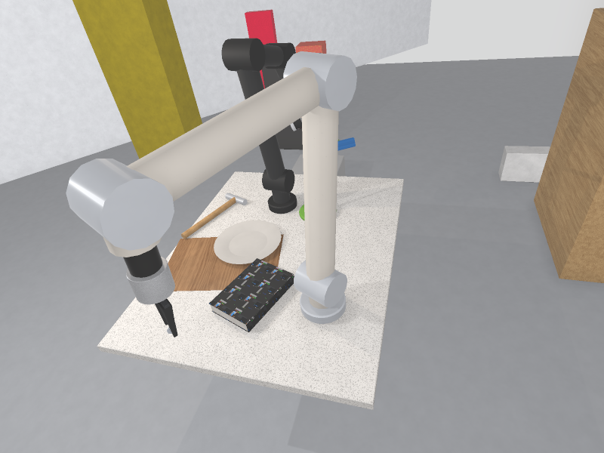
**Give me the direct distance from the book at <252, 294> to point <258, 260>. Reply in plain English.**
The segment joining the book at <252, 294> and point <258, 260> has a length of 0.5 feet.

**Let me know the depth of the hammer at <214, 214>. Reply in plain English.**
Relative to the camera, the hammer at <214, 214> sits at a depth of 5.1 feet.

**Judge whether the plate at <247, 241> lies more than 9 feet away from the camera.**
no

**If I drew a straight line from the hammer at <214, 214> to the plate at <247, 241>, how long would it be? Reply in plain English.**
The distance of the hammer at <214, 214> from the plate at <247, 241> is about 0.8 feet.

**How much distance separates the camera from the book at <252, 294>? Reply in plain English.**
Relative to the camera, the book at <252, 294> sits at a depth of 3.8 feet.

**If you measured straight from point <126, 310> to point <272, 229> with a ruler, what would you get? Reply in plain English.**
The estimated distance from point <272, 229> to point <126, 310> is 1.9 feet.

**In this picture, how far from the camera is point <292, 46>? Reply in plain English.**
The distance between the camera and point <292, 46> comes out to 4.7 feet.

